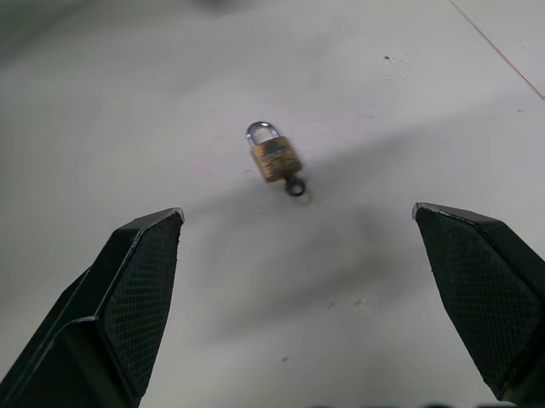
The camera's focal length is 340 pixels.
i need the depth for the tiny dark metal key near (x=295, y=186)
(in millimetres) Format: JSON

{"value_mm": 194}

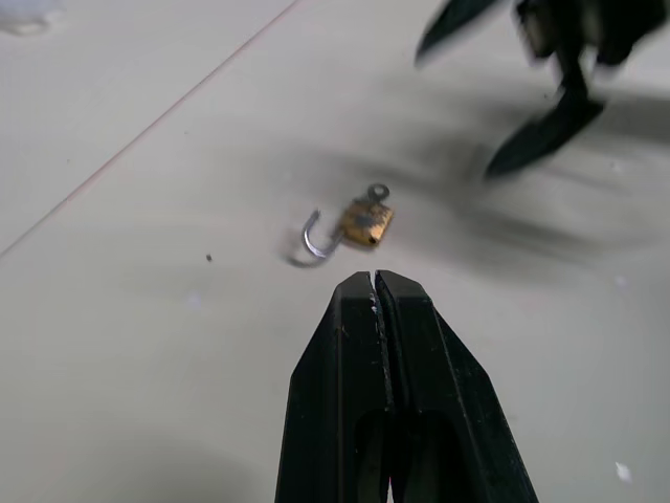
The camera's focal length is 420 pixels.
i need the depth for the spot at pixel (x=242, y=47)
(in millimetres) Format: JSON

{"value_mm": 331}

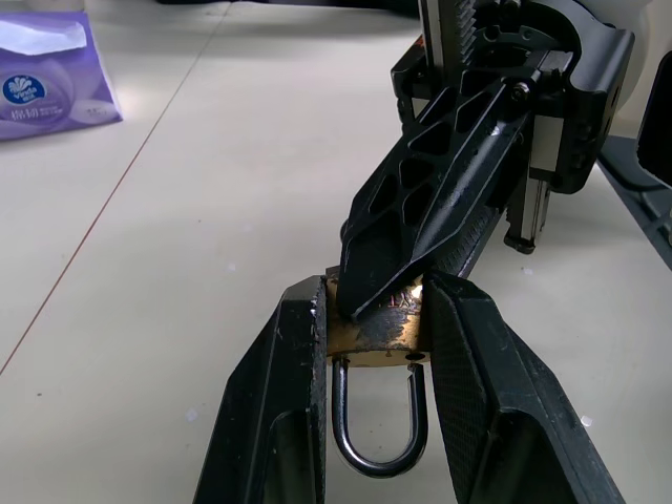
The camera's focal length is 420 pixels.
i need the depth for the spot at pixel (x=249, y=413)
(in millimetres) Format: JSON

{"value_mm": 60}

